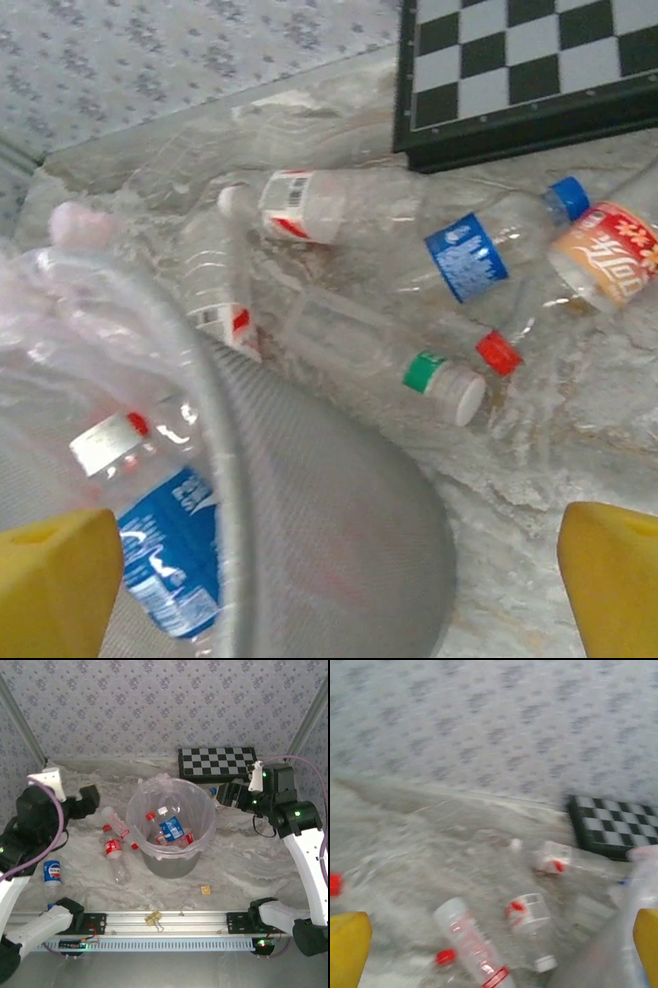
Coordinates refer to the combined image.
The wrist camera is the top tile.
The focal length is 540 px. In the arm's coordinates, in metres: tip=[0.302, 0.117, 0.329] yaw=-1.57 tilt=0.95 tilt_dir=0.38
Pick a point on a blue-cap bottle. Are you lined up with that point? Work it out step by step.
Blue-cap bottle: at (470, 254)
Going straight down, the gripper lands at: (561, 553)
Offset right in the picture ≈ -0.018 m
Offset up in the picture ≈ 0.196 m
Picture right, in the arm's axes = (cos(yaw), sin(yaw)) = (cos(-1.57), sin(-1.57)) = (0.001, -1.000)
Picture up, in the arm's axes = (-sin(yaw), cos(yaw)) = (1.000, 0.001)
Move = offset right × picture right + offset up × picture up = -0.018 × (0.001, -1.000) + 0.196 × (1.000, 0.001) = (0.196, 0.018) m
Target = tip + move = (0.302, 0.117) + (0.196, 0.018) = (0.498, 0.135) m
Distance to move = √(0.196² + 0.018²) = 0.197 m
Lined up (within 0.02 m)? 0.197 ≥ 0.02, so no
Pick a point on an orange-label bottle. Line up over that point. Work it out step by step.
Orange-label bottle: at (608, 254)
Going straight down, the gripper lands at: (561, 553)
Offset right in the picture ≈ 0.066 m
Offset up in the picture ≈ 0.170 m
Picture right, in the arm's axes = (cos(yaw), sin(yaw)) = (cos(-1.57), sin(-1.57)) = (0.001, -1.000)
Picture up, in the arm's axes = (-sin(yaw), cos(yaw)) = (1.000, 0.001)
Move = offset right × picture right + offset up × picture up = 0.066 × (0.001, -1.000) + 0.170 × (1.000, 0.001) = (0.170, -0.066) m
Target = tip + move = (0.302, 0.117) + (0.170, -0.066) = (0.472, 0.051) m
Distance to move = √(0.170² + (-0.066)²) = 0.182 m
Already lined up (within 0.02 m)? 0.182 ≥ 0.02, so no
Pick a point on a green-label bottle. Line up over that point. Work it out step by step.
Green-label bottle: at (423, 367)
Going straight down, the gripper lands at: (561, 553)
Offset right in the picture ≈ -0.065 m
Offset up in the picture ≈ 0.124 m
Picture right, in the arm's axes = (cos(yaw), sin(yaw)) = (cos(-1.57), sin(-1.57)) = (0.001, -1.000)
Picture up, in the arm's axes = (-sin(yaw), cos(yaw)) = (1.000, 0.001)
Move = offset right × picture right + offset up × picture up = -0.065 × (0.001, -1.000) + 0.124 × (1.000, 0.001) = (0.124, 0.065) m
Target = tip + move = (0.302, 0.117) + (0.124, 0.065) = (0.426, 0.182) m
Distance to move = √(0.124² + 0.065²) = 0.140 m
Already lined up (within 0.02 m)? 0.140 ≥ 0.02, so no
